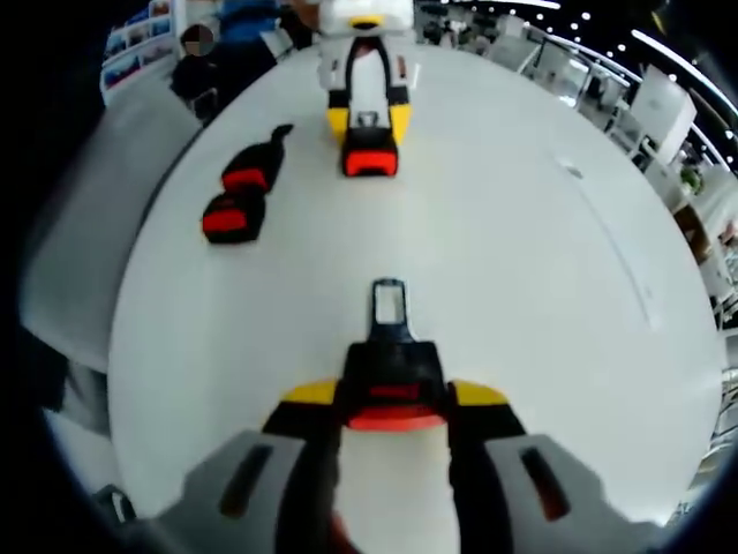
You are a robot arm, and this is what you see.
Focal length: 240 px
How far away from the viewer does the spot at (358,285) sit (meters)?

0.168 meters

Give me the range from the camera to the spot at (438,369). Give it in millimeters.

115 millimeters

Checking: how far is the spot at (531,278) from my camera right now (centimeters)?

17.9 centimeters

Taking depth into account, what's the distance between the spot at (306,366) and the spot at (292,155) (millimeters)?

231 millimeters

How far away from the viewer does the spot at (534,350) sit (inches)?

5.9 inches

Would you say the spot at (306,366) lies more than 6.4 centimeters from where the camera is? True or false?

true

